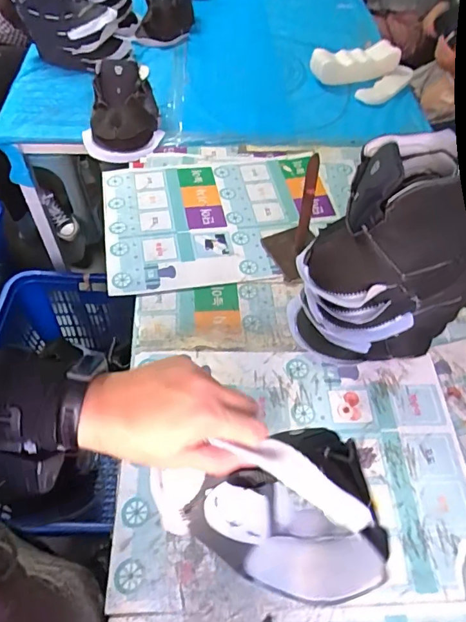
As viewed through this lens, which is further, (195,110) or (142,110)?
(195,110)

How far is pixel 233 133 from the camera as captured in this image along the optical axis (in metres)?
1.266

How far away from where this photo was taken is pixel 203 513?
1.477 ft

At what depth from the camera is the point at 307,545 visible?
536 mm

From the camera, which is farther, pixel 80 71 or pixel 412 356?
pixel 80 71

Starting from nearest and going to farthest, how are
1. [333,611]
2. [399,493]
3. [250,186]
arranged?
[333,611]
[399,493]
[250,186]

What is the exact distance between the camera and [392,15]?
7.506ft

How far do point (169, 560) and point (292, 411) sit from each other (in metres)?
0.288

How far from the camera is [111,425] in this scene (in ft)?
1.100

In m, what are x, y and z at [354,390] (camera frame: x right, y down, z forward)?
(0.211, 0.137, 0.781)

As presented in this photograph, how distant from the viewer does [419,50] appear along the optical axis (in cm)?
203.4

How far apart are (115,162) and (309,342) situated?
686 millimetres

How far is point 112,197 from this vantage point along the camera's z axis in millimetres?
1069

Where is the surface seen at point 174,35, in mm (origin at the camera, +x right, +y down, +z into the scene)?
(-201, -943, 1549)

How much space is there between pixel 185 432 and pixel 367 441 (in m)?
0.485

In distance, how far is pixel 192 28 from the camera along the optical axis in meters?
1.625

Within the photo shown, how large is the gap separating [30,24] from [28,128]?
40.2cm

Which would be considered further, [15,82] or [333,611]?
[15,82]

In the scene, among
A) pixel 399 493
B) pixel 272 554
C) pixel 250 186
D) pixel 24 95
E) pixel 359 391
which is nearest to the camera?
pixel 272 554

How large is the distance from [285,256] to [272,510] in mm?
562

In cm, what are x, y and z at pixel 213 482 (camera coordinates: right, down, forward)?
(-1.9, 16.7, 43.9)

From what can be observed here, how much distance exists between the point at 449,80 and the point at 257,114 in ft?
2.773

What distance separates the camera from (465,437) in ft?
2.441
